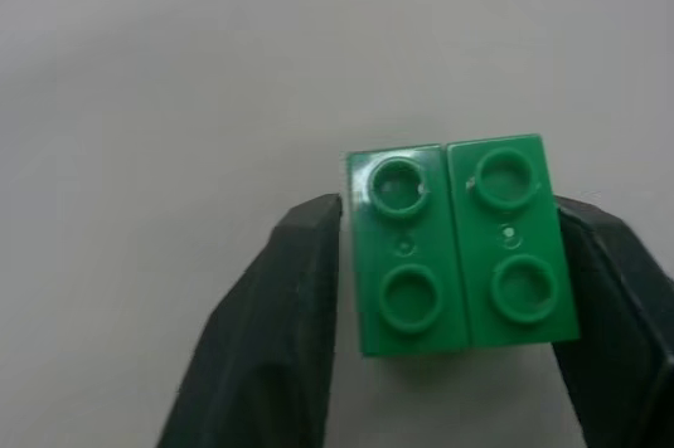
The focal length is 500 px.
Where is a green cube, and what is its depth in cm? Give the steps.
Pixel: (406, 253)
Opposite edges: (395, 150), (416, 353)
Span in pixels = sqrt((416 - 395)^2 + (353 - 150)^2) = 204 px
Actual span: about 3.3 cm
Distance = focal length * actual span / span in pixels = 500 * 3.3 / 204 = 8.1 cm
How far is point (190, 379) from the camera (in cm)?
6.1
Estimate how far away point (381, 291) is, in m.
0.08
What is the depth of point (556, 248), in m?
0.08
